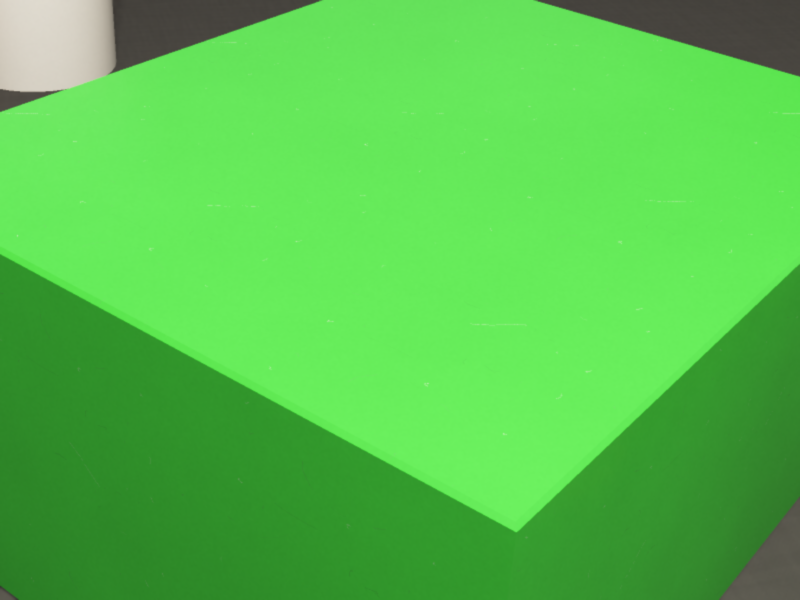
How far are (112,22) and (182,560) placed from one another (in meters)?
0.338

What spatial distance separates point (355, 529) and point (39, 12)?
348mm

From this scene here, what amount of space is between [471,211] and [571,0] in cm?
41.3

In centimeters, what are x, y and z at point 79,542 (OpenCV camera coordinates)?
(-6.0, 4.6, 23.7)

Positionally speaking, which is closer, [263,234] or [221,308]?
[221,308]

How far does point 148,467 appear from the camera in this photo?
211 mm

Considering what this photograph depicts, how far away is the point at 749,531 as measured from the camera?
27.4 centimetres

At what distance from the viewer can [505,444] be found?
17.5cm

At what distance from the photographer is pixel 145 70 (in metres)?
0.283

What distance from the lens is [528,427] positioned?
0.587 ft

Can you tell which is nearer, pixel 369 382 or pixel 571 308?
pixel 369 382

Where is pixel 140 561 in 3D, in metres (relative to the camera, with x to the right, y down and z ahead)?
(-0.046, 0.047, 0.225)

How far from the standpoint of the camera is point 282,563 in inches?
7.77

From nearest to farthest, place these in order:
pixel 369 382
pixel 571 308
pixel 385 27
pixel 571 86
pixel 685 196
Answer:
pixel 369 382
pixel 571 308
pixel 685 196
pixel 571 86
pixel 385 27

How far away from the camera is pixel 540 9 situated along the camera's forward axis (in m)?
0.333

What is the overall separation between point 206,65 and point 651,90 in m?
0.102

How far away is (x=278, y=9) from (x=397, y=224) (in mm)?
380

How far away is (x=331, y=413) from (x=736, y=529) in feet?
0.395

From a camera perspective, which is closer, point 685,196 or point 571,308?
point 571,308

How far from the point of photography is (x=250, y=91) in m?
0.276

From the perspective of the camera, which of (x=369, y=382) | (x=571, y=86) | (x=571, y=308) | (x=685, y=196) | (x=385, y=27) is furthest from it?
(x=385, y=27)

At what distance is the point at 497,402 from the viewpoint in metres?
0.184

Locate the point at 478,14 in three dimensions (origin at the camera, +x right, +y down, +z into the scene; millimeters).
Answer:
(20, -74, 327)
